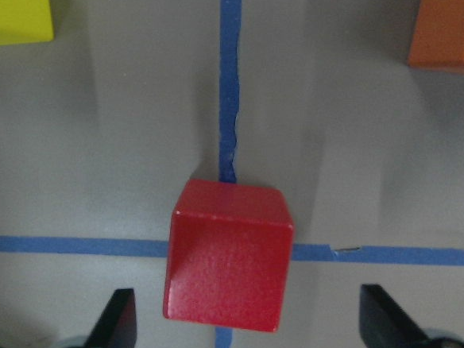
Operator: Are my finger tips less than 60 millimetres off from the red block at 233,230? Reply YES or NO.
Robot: YES
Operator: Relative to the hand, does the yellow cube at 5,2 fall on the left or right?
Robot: left
